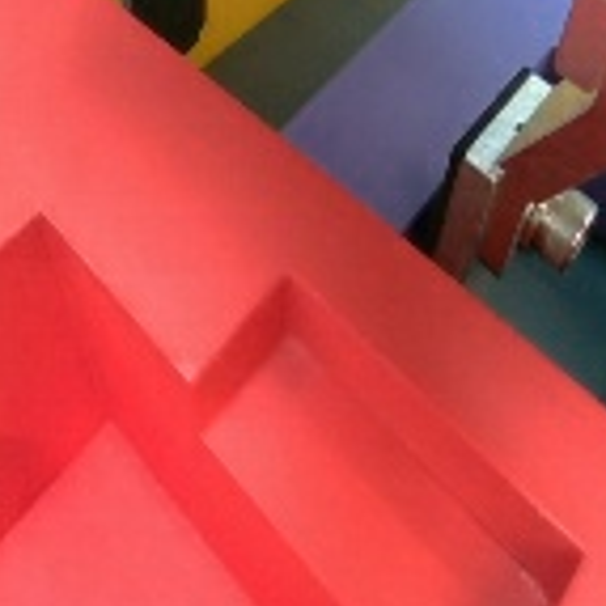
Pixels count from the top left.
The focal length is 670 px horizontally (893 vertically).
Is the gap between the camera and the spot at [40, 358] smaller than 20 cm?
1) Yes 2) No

1) Yes

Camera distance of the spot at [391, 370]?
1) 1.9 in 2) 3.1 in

2) 3.1 in

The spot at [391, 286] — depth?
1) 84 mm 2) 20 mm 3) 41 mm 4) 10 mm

1) 84 mm

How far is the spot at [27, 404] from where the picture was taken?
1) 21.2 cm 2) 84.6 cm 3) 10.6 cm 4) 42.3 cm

3) 10.6 cm

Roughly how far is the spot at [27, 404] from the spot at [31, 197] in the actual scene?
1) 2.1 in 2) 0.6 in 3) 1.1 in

3) 1.1 in

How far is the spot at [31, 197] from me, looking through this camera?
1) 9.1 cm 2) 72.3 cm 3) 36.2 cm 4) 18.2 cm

1) 9.1 cm

